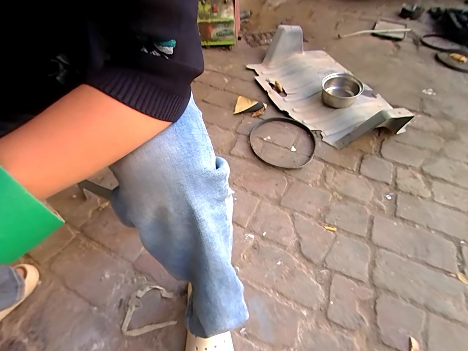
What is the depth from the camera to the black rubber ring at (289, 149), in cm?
92.6
